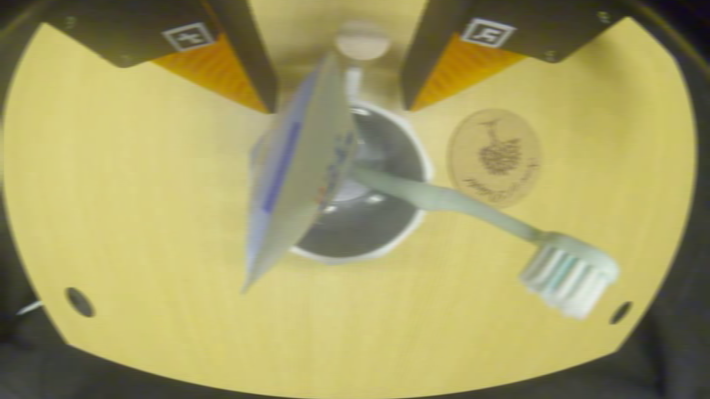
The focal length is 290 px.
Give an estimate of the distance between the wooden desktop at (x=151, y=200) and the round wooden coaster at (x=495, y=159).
Going straight from the wooden desktop at (x=151, y=200) to the round wooden coaster at (x=495, y=159) covers 29.4 cm.
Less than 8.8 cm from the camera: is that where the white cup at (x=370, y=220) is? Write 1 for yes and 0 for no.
0
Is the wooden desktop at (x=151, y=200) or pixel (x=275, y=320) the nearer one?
Between the wooden desktop at (x=151, y=200) and pixel (x=275, y=320), the lens is nearest to the wooden desktop at (x=151, y=200).
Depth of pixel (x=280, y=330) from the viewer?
Pixel (x=280, y=330) sits 25.9 cm from the camera.
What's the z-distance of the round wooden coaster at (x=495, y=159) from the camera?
From the viewpoint of this photo, the round wooden coaster at (x=495, y=159) is 21.2 cm away.
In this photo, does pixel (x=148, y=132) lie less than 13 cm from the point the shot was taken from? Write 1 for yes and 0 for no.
0
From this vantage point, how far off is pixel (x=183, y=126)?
The depth of pixel (x=183, y=126) is 19.2 cm.
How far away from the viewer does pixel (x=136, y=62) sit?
The depth of pixel (x=136, y=62) is 6.8 cm.
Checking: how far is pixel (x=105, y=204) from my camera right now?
The range from the camera to pixel (x=105, y=204) is 20.1 cm.
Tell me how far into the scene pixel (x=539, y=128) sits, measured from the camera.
Pixel (x=539, y=128) has a depth from the camera of 20.9 cm.
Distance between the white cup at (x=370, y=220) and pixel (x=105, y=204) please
The actual distance between the white cup at (x=370, y=220) and pixel (x=105, y=204) is close to 25.4 cm.
